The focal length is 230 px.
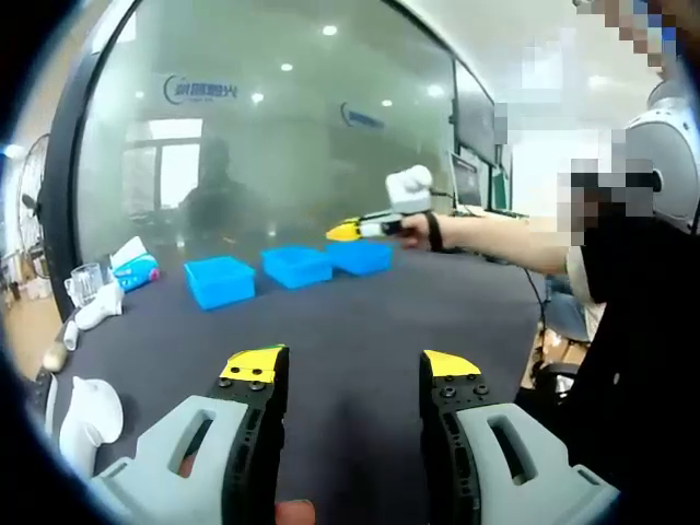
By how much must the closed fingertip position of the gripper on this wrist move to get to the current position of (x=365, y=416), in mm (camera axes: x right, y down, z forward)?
(10, 91, 44)

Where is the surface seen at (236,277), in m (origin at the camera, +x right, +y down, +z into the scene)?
(-0.210, 0.039, 0.366)

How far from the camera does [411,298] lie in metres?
0.43

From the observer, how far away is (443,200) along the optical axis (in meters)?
1.28

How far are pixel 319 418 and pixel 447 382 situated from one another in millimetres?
145

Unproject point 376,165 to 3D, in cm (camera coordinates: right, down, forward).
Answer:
(8.3, -37.7, 92.9)

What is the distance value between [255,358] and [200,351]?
218mm

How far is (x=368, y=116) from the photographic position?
0.84 m

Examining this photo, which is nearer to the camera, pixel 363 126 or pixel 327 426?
pixel 327 426

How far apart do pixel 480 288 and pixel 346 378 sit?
39.4cm

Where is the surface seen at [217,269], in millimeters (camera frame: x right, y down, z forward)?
(-319, 33, 460)

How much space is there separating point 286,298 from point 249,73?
681 millimetres

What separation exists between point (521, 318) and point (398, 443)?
32.0 centimetres

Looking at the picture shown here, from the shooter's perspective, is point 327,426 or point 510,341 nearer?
point 327,426

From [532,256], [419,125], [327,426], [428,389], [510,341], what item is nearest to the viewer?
[428,389]

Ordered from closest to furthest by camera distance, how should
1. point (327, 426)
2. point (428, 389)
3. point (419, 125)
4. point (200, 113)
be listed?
point (428, 389) → point (327, 426) → point (200, 113) → point (419, 125)

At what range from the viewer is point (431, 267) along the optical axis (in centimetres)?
64.2

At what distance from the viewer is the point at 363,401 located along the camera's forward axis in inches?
7.33

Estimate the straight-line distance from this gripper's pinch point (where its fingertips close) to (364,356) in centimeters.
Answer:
15.2

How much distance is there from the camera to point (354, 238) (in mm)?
385

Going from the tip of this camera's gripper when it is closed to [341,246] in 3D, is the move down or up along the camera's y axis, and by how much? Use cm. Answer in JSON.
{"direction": "up", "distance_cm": 7.5}

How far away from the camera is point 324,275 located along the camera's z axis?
504 millimetres

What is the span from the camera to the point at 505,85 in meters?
1.46

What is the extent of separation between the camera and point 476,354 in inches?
9.75

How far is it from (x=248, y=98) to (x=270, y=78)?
110 millimetres

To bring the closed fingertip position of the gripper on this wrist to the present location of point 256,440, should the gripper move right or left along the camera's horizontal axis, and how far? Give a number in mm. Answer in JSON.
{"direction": "left", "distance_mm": 26}

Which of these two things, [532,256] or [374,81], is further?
[374,81]
